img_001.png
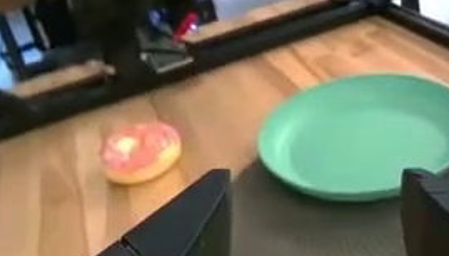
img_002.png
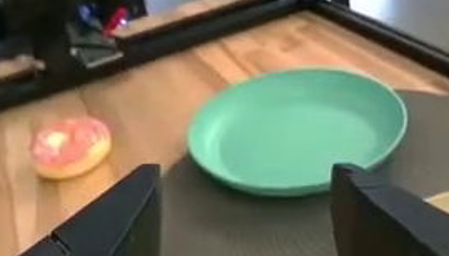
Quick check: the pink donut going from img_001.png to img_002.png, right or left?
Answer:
left
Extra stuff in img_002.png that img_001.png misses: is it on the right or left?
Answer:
right
